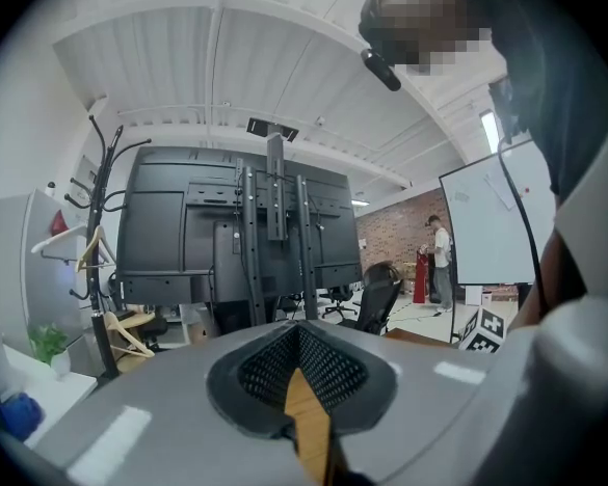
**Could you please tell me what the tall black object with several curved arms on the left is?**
It is a coat rack.

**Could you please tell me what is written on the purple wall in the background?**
The background wall is actually reddish-brown brick rather than purple, and no writing can be made out on it.

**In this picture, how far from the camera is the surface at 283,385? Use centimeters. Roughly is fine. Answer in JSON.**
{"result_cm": 8}

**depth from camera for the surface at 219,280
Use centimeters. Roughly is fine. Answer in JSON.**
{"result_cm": 51}

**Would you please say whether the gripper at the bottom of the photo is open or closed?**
The gripper appears to be closed, with its jaws meeting at the tip.

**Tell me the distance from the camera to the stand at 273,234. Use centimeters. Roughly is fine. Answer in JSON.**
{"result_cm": 58}

